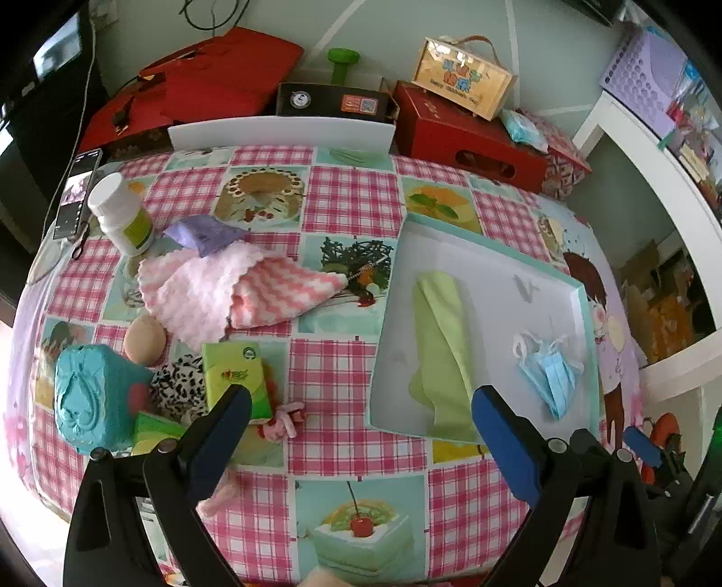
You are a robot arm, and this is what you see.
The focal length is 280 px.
The spot at pixel (357, 521) has a depth from the camera of 19 cm.
Measured in 3D, the distance from the spot at pixel (314, 319) to the spot at pixel (525, 463) is 22 cm.
The 3D distance between the spot at pixel (534, 114) and the spot at pixel (325, 162) comes to 67 cm.
As for the spot at pixel (525, 463) and the spot at pixel (534, 114), the farther away is the spot at pixel (534, 114).
Given the spot at pixel (543, 216) and the spot at pixel (460, 223), the farther one from the lens is the spot at pixel (543, 216).
Straight-line distance, the spot at pixel (357, 521) to the spot at pixel (460, 223): 37 cm.
The spot at pixel (325, 162) has a depth from the camera of 35 cm.
